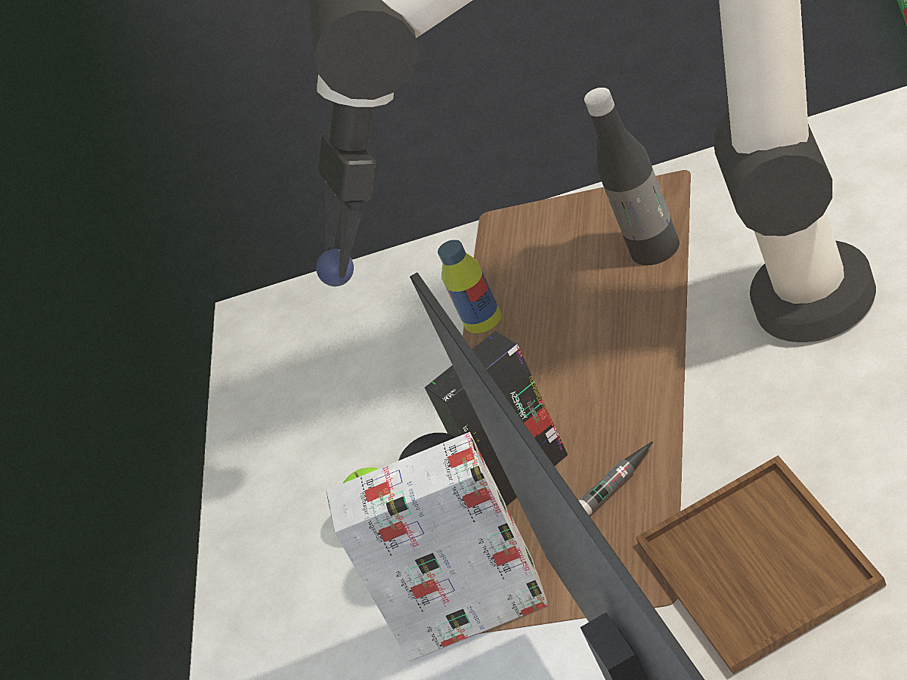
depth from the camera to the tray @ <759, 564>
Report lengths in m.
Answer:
2.06 m
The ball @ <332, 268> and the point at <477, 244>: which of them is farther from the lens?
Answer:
the point at <477, 244>
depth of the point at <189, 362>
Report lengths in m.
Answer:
3.90 m
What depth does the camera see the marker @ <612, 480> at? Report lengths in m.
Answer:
2.19 m
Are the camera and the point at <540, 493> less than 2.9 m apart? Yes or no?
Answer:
yes
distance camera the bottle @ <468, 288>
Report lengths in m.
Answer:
2.43 m
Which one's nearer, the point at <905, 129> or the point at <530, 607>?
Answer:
the point at <530, 607>
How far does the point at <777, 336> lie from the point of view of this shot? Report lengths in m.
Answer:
2.28 m
